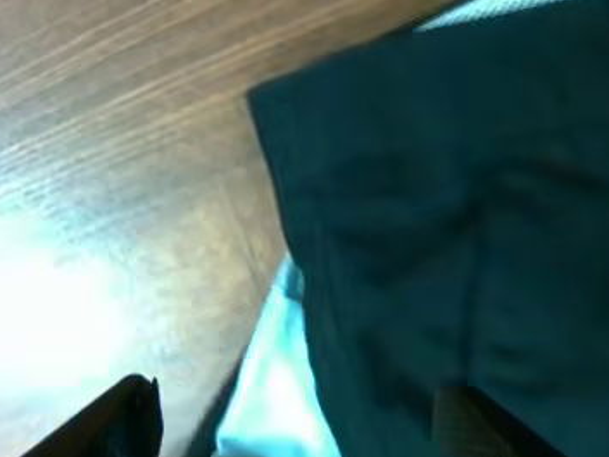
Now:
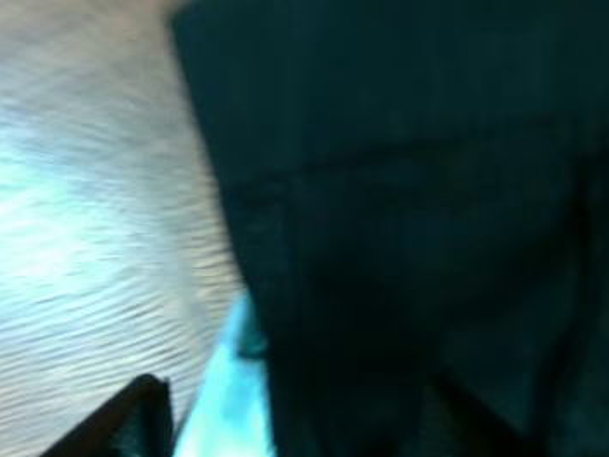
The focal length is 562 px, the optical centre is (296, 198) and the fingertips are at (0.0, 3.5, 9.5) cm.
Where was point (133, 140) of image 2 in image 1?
[222, 167]
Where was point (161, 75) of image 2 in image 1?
[242, 129]
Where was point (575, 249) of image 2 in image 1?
[472, 224]
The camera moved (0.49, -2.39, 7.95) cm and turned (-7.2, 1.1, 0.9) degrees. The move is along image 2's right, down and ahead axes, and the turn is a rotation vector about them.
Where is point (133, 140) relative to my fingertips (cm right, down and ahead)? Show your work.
Same point in image 1: (222, 167)
Lens distortion: small
With the camera's turn undone = (222, 167) rotated by (7.2, -1.1, -0.9) degrees = (209, 96)
Shift in x = 209 − 133 = 76 px
Pixels from centre = 209 − 296 = -87 px
Depth = (focal length × move right − pixels from centre × move ahead) / shift = (562 × 0.49 − (-87) × 7.95) / 76 = (275.38 − (-691.65)) / 76 = 967.03 / 76 = 12.7 cm
Right of the camera = (x − centre x) × depth / focal length = (133 − 296) × 12.7 / 562 = -3.7 cm
Down from the camera = (y − centre y) × depth / focal length = (140 − 198) × 12.7 / 562 = -1.3 cm
From the fingertips = (right, down, depth) − fingertips = (-3.7, -1.3, 12.7) − (0.0, 3.5, 9.5) = (-3.7, -4.8, 3.2) cm
Between the fingers? no
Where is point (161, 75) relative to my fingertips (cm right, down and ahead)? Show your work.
Same point in image 1: (242, 129)
Lens distortion: small
With the camera's turn undone = (242, 129) rotated by (7.2, -1.1, -0.9) degrees = (228, 57)
Shift in x = 228 − 161 = 67 px
Pixels from centre = 228 − 296 = -68 px
Depth = (focal length × move right − pixels from centre × move ahead) / shift = (562 × 0.49 − (-68) × 7.95) / 67 = (275.38 − (-540.6)) / 67 = 815.98 / 67 = 12.2 cm
Right of the camera = (x − centre x) × depth / focal length = (161 − 296) × 12.2 / 562 = -2.9 cm
Down from the camera = (y − centre y) × depth / focal length = (75 − 198) × 12.2 / 562 = -2.7 cm
From the fingertips = (right, down, depth) − fingertips = (-2.9, -2.7, 12.2) − (0.0, 3.5, 9.5) = (-2.9, -6.2, 2.7) cm
Between the fingers? no
